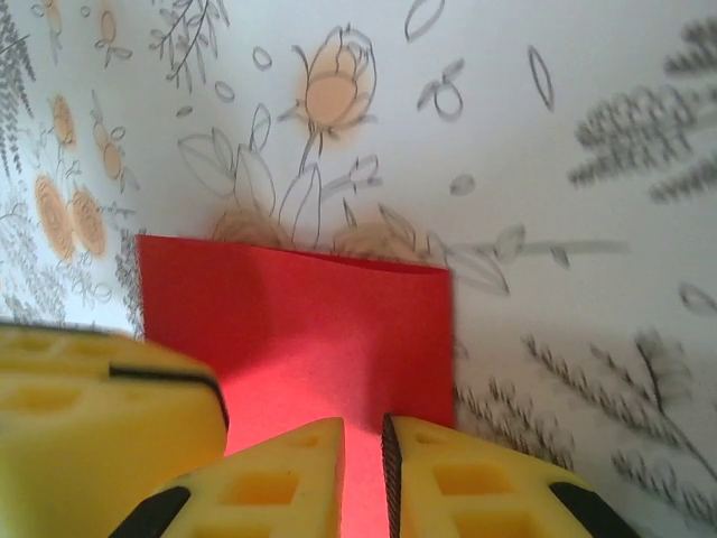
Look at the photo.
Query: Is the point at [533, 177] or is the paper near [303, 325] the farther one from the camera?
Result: the paper near [303, 325]
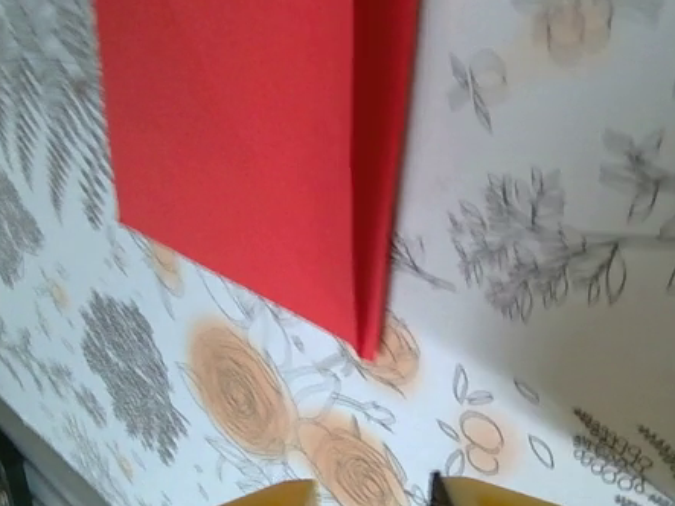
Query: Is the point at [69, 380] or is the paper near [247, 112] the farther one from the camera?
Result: the point at [69, 380]
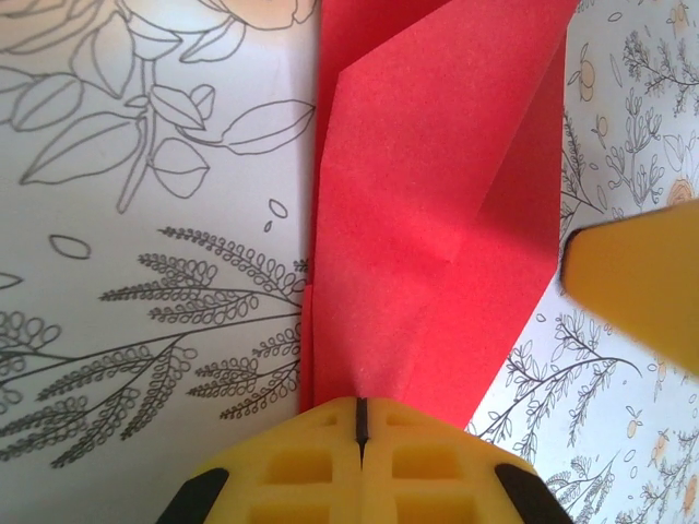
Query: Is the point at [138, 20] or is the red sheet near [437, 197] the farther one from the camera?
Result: the red sheet near [437, 197]
